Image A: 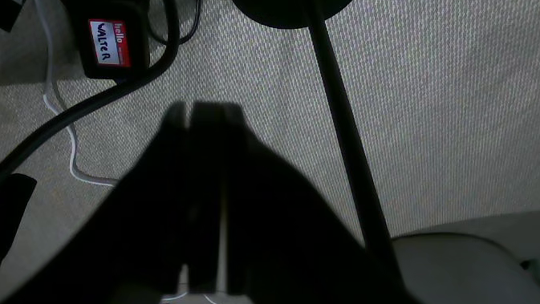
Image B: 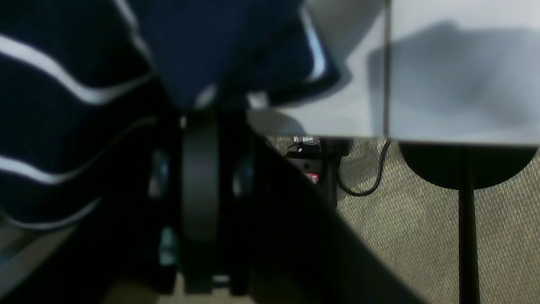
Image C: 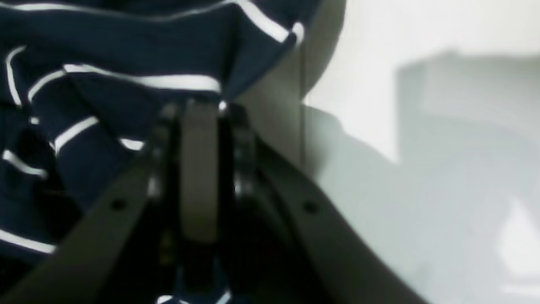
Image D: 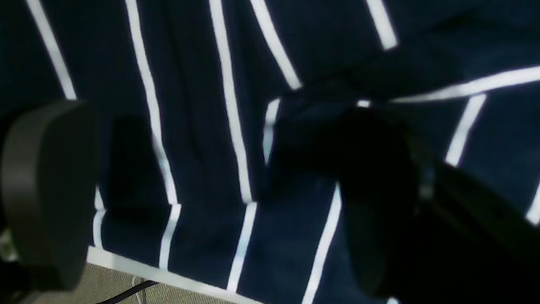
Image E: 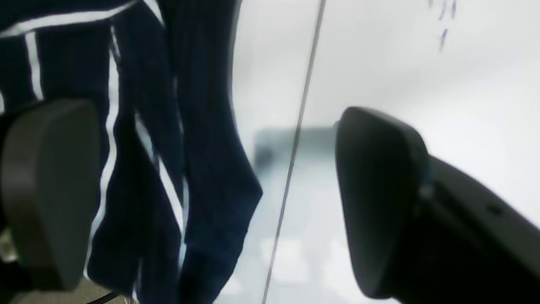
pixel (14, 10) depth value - 14.0 cm
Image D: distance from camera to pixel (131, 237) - 16.4 cm
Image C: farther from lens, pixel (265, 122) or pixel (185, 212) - Pixel (265, 122)
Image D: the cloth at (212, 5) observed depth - 12.3 cm
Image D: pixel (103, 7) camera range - 12.5 cm
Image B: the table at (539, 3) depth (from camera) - 8.5 cm
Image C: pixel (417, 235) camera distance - 15.3 cm
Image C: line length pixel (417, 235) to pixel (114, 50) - 11.7 cm
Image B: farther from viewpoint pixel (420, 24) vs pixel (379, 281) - Pixel (420, 24)
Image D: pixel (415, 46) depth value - 11.9 cm
